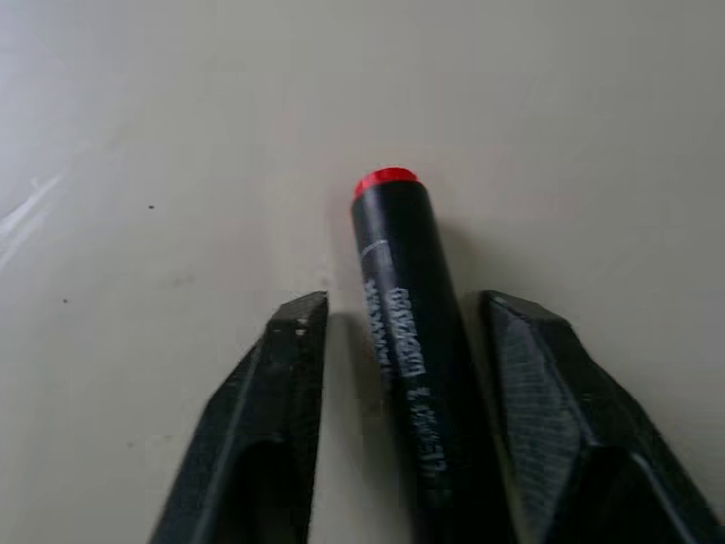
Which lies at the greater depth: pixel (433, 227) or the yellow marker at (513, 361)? not found
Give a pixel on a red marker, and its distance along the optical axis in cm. (406, 328), 9.1cm
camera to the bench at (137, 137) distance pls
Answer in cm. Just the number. 12.9
